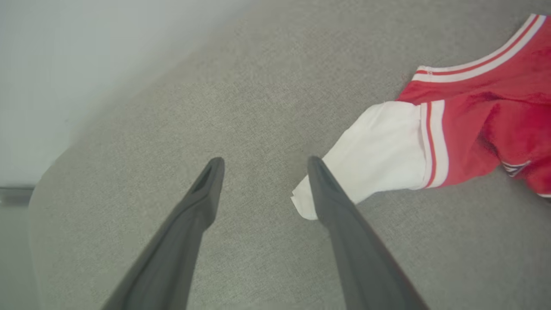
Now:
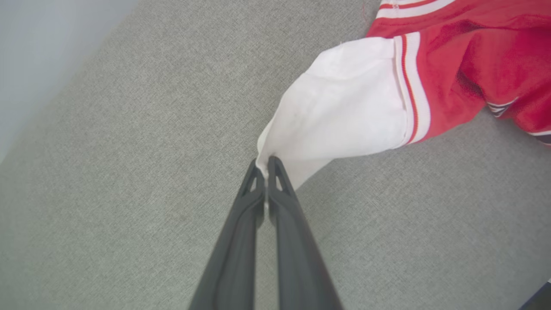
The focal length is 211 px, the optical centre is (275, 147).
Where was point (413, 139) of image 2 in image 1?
[431, 184]
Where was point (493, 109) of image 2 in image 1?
[507, 168]
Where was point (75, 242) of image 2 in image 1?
[129, 216]
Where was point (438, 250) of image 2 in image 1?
[443, 287]
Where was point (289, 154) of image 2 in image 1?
hidden
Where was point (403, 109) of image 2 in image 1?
[424, 158]
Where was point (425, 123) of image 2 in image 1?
[443, 172]
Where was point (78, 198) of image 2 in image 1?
[141, 181]
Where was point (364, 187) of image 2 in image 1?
[383, 216]
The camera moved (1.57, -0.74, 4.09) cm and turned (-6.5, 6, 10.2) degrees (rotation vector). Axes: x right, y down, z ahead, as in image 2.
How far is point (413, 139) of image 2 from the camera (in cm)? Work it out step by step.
Match in image 1: (431, 184)
Lens distortion: small
Corrected for the turn = (431, 184) rotated by (6.5, -6, -10.2) degrees = (400, 134)
Parallax in x = 400 - 413 = -13 px
Pixels from centre = 400 - 275 = 125 px
Depth = (focal length * move right - pixels from centre * move ahead) / parallax = (211 * 1.57 - 125 * 4.09) / (-13) = (331.27 - 511.25) / (-13) = -179.98 / (-13) = 13.8 cm
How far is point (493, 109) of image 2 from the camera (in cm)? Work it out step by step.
Match in image 1: (507, 168)
Lens distortion: too large to triangulate
Depth by eye ≈ 15.8 cm
